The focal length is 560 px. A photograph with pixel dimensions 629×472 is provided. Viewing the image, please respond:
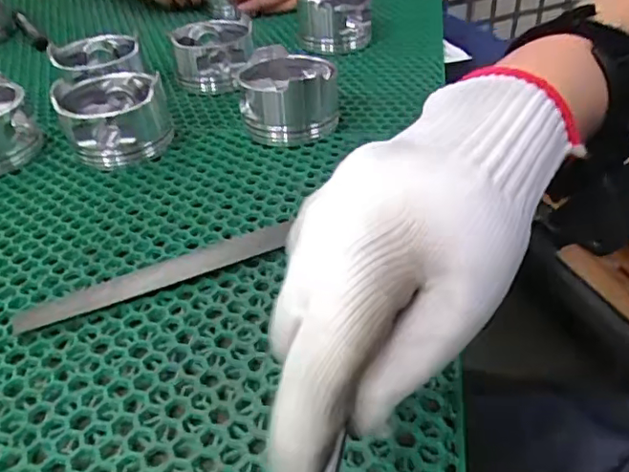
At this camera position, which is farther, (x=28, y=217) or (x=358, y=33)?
(x=358, y=33)

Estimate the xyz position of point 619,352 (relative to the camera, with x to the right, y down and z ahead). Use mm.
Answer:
(443, 169, 812)

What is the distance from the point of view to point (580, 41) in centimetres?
23.2

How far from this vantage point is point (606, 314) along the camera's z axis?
0.802 meters

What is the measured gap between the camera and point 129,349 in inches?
11.25

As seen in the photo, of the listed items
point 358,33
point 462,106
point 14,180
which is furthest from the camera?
point 358,33

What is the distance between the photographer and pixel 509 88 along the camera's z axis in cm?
20.7

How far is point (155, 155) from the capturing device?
425 mm

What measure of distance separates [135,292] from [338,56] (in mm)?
364

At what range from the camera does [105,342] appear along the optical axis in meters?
0.291

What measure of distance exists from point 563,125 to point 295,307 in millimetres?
120

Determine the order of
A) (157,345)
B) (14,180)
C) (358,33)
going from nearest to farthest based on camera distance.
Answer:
1. (157,345)
2. (14,180)
3. (358,33)

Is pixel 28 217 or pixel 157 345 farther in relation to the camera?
pixel 28 217

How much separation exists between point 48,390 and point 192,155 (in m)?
0.211

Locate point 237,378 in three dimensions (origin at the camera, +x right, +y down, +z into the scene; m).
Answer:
(-0.037, 0.070, 0.272)

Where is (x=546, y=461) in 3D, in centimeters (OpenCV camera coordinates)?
(17.1, 16.7, 41.2)

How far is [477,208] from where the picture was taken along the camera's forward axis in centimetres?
17.6

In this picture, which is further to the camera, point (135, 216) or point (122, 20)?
point (122, 20)

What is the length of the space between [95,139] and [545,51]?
30.4 cm

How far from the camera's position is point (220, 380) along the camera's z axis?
26.9cm

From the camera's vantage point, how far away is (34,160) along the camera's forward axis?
43.5 centimetres

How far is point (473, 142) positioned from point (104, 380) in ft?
0.670

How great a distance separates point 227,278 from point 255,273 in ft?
0.054
